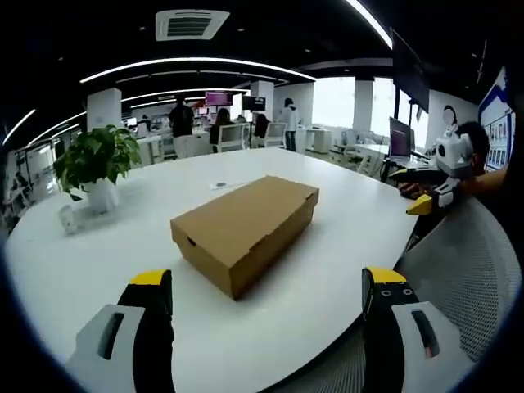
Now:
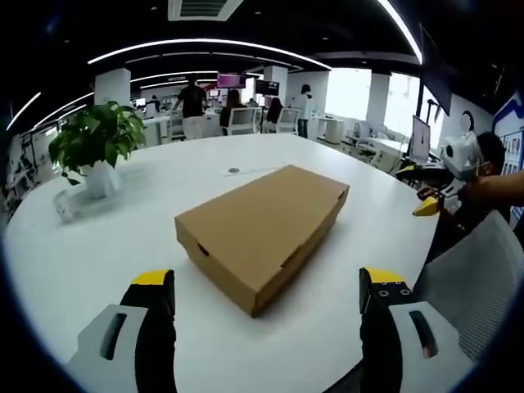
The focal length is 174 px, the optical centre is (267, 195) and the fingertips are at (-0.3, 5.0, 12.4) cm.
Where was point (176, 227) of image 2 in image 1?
[171, 229]
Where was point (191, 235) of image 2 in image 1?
[183, 232]
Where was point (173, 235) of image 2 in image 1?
[169, 237]
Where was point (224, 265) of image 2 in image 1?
[206, 249]
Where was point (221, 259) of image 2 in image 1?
[204, 246]
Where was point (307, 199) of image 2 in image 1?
[277, 201]
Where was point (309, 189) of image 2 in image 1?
[280, 194]
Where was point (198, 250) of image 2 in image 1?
[188, 243]
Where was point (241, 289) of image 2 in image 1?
[219, 269]
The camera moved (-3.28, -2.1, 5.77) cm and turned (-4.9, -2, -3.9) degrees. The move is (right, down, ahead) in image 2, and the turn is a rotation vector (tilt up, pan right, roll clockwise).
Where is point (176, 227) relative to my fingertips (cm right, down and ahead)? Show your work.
Same point in image 1: (171, 229)
Lens distortion: noticeable, but triangulation still works here
With the camera's turn undone = (171, 229) rotated by (4.9, 2, 3.9) degrees = (178, 207)
Parallax in y = 207 - 227 = -20 px
Pixels from centre = 207 - 195 = 12 px
Depth = (focal length · move down - pixels from centre · move ahead) / parallax = (174 · (-2.1) - 12 · 5.77) / (-20) = (-365.4 - 69.24) / (-20) = -434.64 / (-20) = 21.7 cm
Right of the camera ≈ -12.9 cm
Down from the camera ≈ 4.5 cm
From the fingertips = (right, down, depth) - fingertips = (-12.9, 4.5, 21.7) - (-0.3, 5.0, 12.4) = (-12.6, -0.5, 9.3) cm
Between the fingers? no
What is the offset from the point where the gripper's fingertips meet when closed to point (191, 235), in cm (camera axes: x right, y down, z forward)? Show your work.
Same point in image 1: (183, 232)
Lens distortion: small
With the camera's turn undone = (183, 232) rotated by (4.9, 2, 3.9) degrees = (190, 211)
Parallax in y = 211 - 235 = -24 px
Pixels from centre = 211 - 195 = 16 px
Depth = (focal length · move down - pixels from centre · move ahead) / parallax = (174 · (-2.1) - 16 · 5.77) / (-24) = (-365.4 - 92.32) / (-24) = -457.72 / (-24) = 19.1 cm
Right of the camera ≈ -9.2 cm
Down from the camera ≈ 4.8 cm
From the fingertips = (right, down, depth) - fingertips = (-9.2, 4.8, 19.1) - (-0.3, 5.0, 12.4) = (-8.9, -0.2, 6.7) cm
Between the fingers? no
